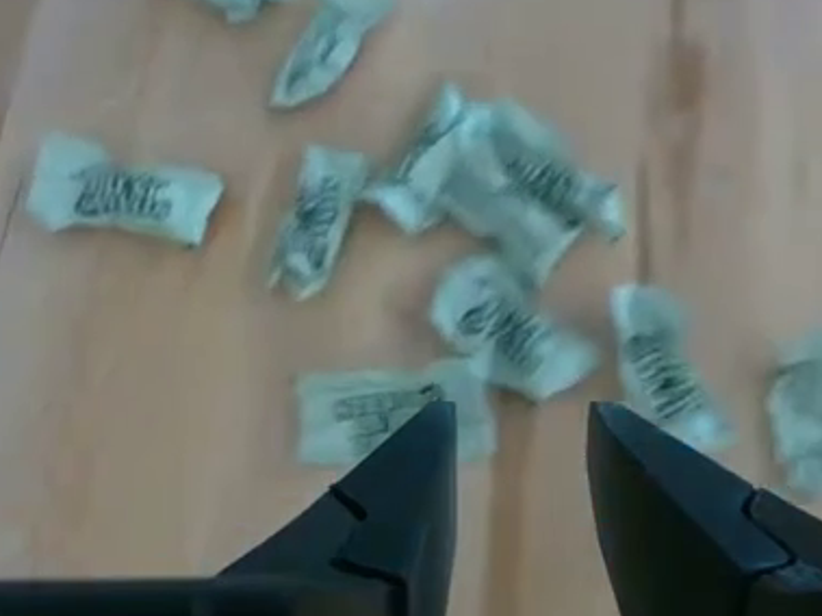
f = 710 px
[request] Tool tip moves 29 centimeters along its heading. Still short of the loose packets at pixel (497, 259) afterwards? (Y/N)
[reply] N
